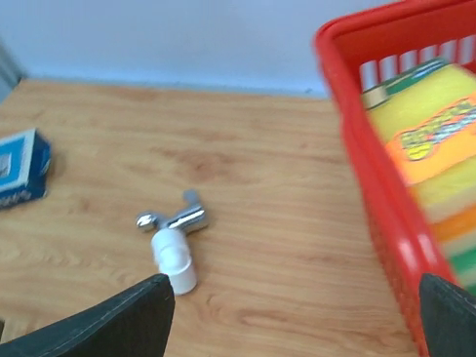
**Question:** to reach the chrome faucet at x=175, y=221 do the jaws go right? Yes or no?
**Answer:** No

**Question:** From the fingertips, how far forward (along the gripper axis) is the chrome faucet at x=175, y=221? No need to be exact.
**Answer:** 0.23m

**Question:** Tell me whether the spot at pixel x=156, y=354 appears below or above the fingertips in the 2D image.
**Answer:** Below

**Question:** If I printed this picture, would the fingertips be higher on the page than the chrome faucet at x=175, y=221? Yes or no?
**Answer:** No

